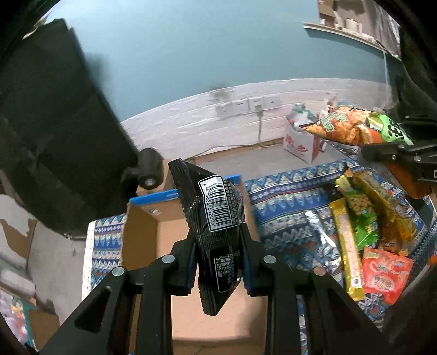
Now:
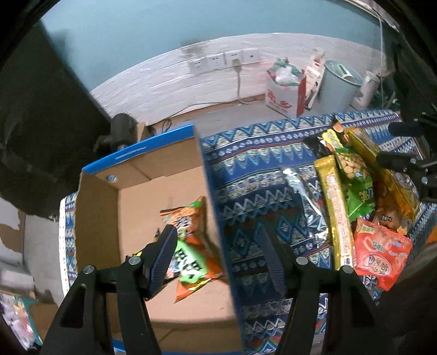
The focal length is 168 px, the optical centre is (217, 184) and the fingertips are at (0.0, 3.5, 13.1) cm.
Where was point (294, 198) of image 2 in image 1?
[313, 234]
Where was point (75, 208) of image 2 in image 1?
[122, 234]
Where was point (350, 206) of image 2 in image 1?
[358, 238]
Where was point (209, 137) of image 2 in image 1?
[244, 184]
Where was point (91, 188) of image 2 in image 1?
[136, 217]
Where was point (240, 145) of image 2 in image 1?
[270, 191]
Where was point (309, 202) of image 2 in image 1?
[325, 237]
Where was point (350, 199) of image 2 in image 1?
[358, 232]
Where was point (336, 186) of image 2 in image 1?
[347, 223]
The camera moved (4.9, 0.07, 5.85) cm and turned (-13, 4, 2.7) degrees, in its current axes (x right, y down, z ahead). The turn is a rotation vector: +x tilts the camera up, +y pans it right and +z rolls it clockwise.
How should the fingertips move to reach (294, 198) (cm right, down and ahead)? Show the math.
Match in image 1: (313, 234)
Lens distortion: too large to triangulate
Estimated depth ≈ 26.0 cm
Right of the camera ≈ 12.9 cm
Down from the camera ≈ 2.4 cm
Offset = (right, down, depth) − fingertips = (12.9, 2.4, 26.0) − (0.0, 3.5, 13.1) = (12.9, -1.1, 12.9) cm
Would the fingertips close on that exact spot? no
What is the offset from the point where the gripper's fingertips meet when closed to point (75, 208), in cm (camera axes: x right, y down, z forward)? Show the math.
Match in image 1: (122, 234)
Lens distortion: too large to triangulate
Estimated depth ≈ 20.0 cm
Right of the camera ≈ -23.1 cm
Down from the camera ≈ 4.0 cm
Offset = (right, down, depth) − fingertips = (-23.1, 4.0, 20.0) − (0.0, 3.5, 13.1) = (-23.1, 0.5, 6.9) cm
Would the fingertips close on that exact spot? no
